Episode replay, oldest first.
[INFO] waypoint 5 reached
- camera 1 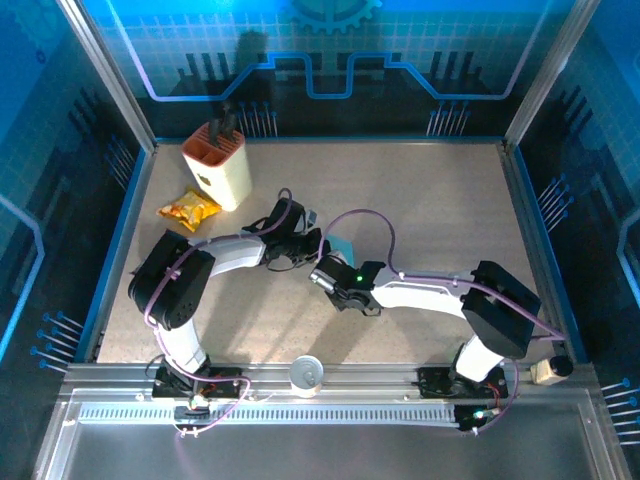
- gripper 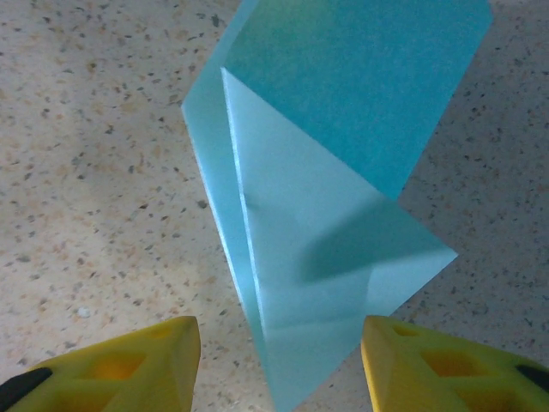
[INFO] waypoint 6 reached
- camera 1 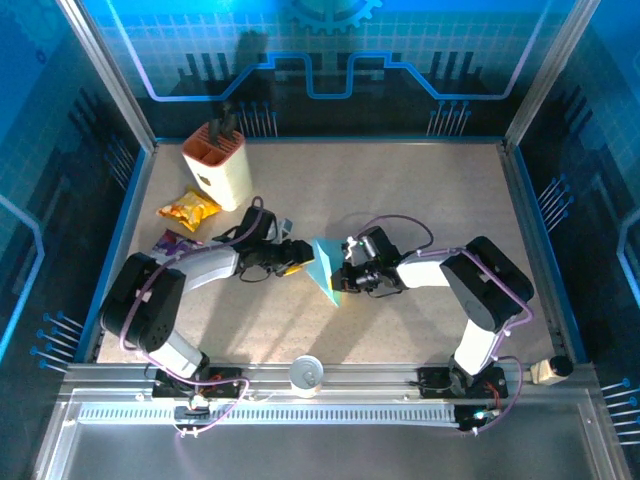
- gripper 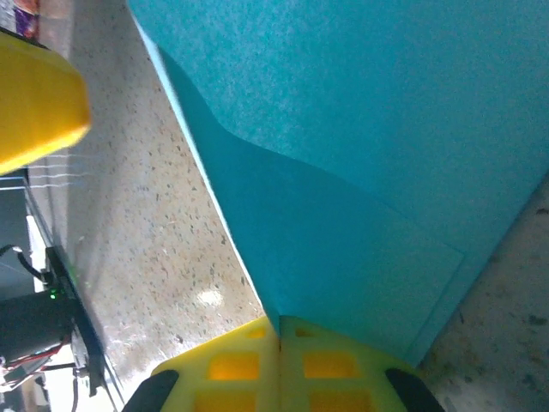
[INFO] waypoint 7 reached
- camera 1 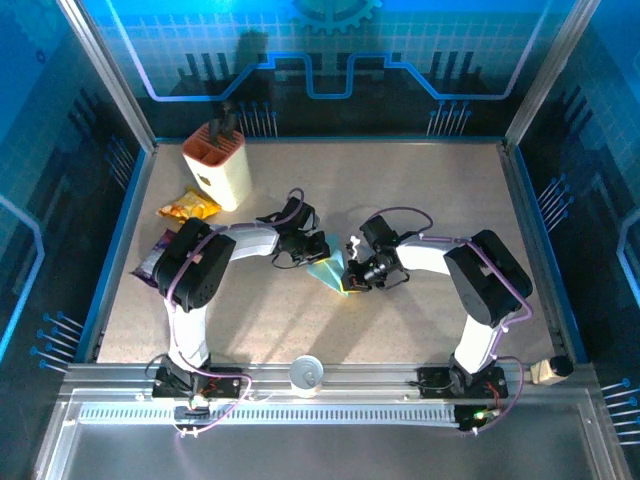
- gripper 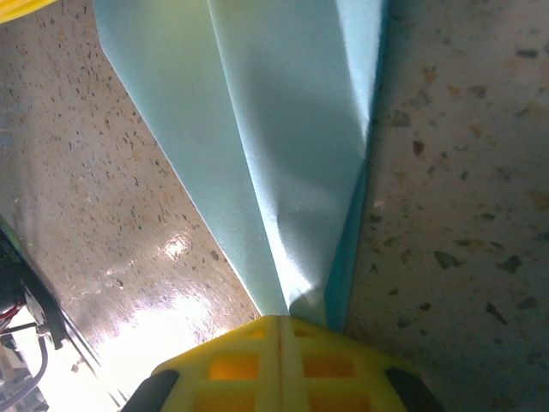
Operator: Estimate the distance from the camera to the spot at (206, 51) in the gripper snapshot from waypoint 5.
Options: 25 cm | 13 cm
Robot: 13 cm
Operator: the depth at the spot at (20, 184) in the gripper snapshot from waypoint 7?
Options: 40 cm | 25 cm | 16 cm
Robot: 25 cm
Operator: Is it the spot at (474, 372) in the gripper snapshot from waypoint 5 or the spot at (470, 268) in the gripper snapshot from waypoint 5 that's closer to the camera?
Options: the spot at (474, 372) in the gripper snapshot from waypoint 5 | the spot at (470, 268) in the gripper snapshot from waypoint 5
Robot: the spot at (474, 372) in the gripper snapshot from waypoint 5
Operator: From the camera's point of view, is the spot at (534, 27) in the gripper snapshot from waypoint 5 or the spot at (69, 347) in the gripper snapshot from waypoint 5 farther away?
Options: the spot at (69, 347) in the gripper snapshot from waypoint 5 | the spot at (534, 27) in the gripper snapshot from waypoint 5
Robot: the spot at (534, 27) in the gripper snapshot from waypoint 5
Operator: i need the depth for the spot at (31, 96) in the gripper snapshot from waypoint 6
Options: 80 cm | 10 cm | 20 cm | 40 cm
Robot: 10 cm
